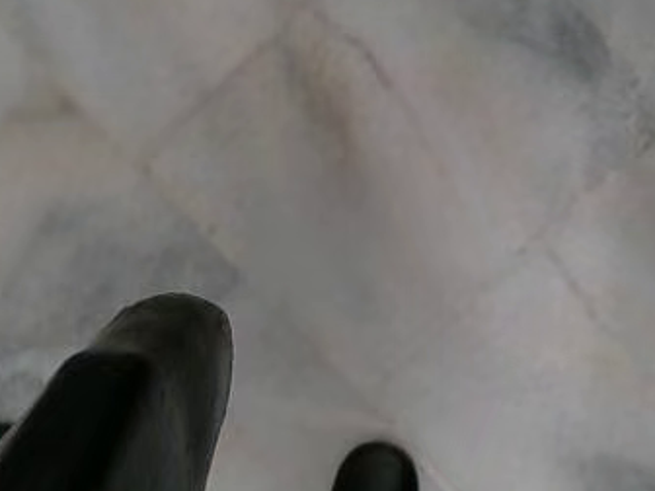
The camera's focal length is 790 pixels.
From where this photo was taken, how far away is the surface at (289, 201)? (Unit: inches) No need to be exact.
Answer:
~27 in
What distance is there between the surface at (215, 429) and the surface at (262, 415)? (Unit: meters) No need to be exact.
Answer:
~0.59 m
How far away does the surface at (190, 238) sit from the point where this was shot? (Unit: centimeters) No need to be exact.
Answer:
~69 cm
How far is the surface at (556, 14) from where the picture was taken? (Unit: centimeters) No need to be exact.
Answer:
~66 cm
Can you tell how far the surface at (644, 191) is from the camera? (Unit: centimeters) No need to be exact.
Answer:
~66 cm
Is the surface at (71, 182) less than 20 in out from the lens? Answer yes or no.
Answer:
No
